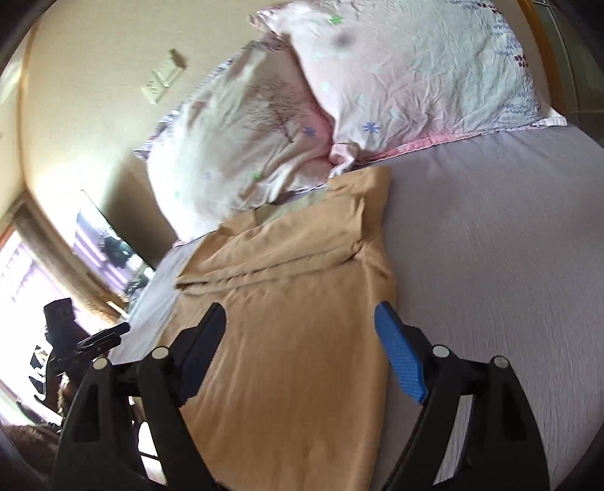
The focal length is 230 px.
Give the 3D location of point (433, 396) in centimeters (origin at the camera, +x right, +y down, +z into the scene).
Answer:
(3.9, 4.4, 5.0)

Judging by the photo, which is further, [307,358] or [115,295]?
[115,295]

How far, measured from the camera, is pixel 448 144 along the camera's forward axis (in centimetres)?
30.3

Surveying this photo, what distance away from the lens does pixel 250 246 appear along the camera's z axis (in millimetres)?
352

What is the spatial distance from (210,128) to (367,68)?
1.026ft

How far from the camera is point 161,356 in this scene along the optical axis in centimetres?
6.5

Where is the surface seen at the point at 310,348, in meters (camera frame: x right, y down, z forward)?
(0.008, 0.091, 0.195)

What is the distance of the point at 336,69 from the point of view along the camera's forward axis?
28.1 centimetres

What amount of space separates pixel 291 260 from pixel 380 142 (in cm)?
24.6

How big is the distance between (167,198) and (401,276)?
1.962ft

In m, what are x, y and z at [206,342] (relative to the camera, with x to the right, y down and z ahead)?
(-0.039, 0.039, 0.084)

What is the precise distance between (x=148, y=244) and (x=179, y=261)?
51.5 centimetres

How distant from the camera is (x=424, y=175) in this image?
0.285 metres

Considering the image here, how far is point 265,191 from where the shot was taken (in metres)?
0.457

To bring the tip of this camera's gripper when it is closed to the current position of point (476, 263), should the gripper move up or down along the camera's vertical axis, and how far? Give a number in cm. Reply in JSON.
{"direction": "up", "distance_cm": 2.2}

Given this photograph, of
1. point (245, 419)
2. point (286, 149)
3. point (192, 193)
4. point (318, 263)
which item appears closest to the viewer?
point (245, 419)

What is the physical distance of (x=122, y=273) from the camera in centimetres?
258.8

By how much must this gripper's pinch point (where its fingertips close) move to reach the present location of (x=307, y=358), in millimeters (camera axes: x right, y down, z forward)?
(5, 61, 59)

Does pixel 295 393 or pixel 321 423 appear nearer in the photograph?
pixel 321 423

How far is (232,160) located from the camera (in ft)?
1.392

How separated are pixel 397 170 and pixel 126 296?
316.9 cm

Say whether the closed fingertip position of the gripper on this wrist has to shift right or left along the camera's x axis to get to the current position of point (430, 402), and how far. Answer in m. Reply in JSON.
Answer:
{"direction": "right", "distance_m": 0.037}

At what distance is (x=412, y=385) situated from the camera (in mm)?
65

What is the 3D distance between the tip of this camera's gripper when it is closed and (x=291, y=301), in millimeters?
124

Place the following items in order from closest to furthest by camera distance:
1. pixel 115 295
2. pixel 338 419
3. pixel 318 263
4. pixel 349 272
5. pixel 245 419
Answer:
pixel 338 419, pixel 245 419, pixel 349 272, pixel 318 263, pixel 115 295

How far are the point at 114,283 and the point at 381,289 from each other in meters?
3.443

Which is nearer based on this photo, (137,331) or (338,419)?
(338,419)
